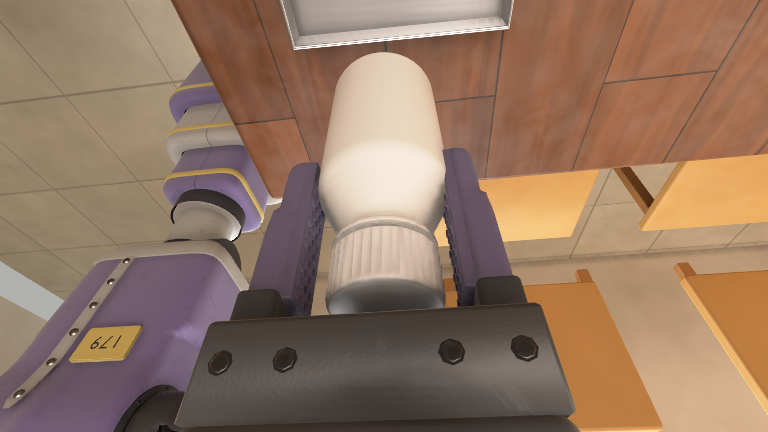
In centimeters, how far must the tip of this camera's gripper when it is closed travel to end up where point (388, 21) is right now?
30.4

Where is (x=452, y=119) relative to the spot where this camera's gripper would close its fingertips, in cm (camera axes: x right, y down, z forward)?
(9.3, -11.3, 33.5)

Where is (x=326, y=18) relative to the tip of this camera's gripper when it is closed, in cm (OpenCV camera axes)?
(-5.9, -19.1, 23.6)

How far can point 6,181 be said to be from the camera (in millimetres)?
1573

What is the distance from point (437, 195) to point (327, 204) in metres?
0.035

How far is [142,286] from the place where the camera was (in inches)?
17.63

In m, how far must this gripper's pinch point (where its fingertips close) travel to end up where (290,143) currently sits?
0.395

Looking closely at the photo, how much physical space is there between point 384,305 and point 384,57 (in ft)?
0.339

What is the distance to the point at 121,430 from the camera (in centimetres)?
32.2

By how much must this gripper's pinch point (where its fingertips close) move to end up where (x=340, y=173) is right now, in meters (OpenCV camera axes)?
(-0.012, 0.003, -0.024)

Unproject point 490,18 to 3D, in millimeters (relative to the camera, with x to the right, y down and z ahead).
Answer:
(110, -205, 361)

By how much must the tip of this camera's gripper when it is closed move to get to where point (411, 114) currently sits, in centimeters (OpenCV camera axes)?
(1.1, -1.8, -1.1)

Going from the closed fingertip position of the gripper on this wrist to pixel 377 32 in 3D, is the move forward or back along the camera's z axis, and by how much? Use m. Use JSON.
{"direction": "forward", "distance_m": 0.234}

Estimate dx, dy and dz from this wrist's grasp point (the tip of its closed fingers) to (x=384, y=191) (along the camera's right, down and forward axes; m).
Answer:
(0.001, 0.009, -0.030)

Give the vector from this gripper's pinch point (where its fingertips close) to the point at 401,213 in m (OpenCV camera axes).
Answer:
(0.006, 0.015, -0.031)

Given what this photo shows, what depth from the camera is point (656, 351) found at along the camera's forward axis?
1641mm

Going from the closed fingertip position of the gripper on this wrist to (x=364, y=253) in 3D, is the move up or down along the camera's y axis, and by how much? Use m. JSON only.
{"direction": "down", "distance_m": 0.025}

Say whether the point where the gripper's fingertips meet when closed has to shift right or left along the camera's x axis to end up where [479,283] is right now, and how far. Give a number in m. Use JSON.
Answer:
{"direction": "right", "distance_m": 0.024}

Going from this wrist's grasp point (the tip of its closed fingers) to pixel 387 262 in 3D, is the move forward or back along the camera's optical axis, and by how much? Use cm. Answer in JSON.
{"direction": "back", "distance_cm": 4.6}

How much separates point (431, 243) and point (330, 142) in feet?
0.168
